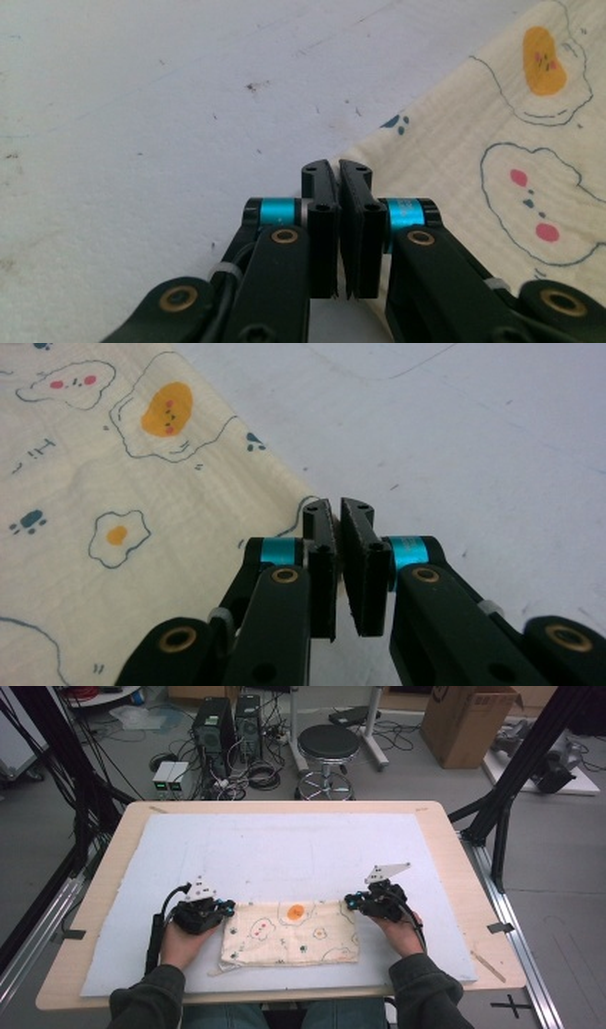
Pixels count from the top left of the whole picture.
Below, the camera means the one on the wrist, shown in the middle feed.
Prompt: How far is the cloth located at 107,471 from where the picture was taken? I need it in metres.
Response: 0.215 m.

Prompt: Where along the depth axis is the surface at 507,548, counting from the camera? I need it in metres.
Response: 0.154 m.

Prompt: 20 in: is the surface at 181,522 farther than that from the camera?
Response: No.

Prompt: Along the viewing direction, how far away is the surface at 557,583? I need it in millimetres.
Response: 143 mm.

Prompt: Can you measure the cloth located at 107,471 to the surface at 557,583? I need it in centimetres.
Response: 27.1 cm.

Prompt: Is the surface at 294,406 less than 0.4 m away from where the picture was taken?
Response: Yes.

